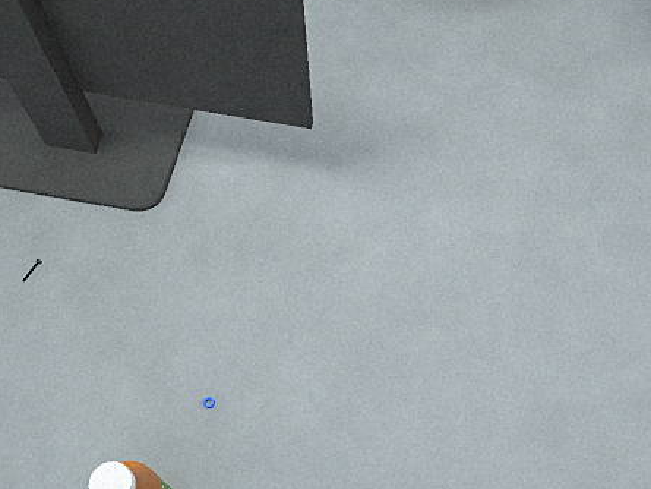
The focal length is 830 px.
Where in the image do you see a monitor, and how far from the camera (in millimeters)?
(106, 30), 745 millimeters

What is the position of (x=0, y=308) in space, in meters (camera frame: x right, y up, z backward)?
(-0.315, -0.062, -0.830)

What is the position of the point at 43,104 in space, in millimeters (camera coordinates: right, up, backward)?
(-274, 136, -829)

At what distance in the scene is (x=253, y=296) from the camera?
82.6 centimetres

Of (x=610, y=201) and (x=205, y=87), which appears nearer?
(x=205, y=87)

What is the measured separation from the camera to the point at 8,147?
0.90 meters

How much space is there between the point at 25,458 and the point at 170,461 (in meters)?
0.13

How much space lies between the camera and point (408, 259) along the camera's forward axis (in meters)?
0.84

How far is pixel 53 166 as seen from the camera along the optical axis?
2.920 ft

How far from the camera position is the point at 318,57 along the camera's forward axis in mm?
957

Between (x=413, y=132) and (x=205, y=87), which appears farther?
(x=413, y=132)

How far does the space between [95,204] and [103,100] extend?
12.7 cm

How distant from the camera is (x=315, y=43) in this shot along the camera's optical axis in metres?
0.97

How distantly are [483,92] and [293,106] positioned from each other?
0.836ft

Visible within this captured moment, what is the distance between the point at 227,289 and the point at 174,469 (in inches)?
7.03

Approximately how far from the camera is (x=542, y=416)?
2.500 ft

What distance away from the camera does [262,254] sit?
0.85 m
